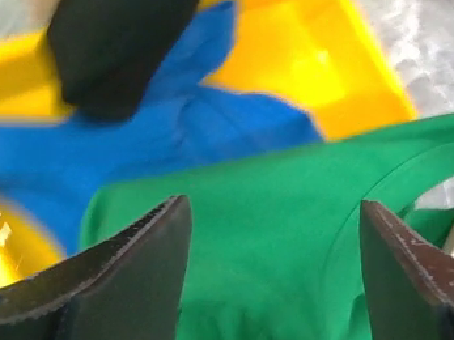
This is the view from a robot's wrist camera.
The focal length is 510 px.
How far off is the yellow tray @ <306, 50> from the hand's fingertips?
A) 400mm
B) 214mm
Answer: A
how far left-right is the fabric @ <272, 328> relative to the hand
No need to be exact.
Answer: 9mm to the left.
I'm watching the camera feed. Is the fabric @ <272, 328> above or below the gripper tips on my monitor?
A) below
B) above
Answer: A
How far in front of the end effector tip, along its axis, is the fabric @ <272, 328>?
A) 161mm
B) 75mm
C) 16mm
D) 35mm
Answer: D
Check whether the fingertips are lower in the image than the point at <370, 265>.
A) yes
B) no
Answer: B
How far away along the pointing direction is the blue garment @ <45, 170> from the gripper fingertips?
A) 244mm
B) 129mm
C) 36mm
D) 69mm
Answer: B
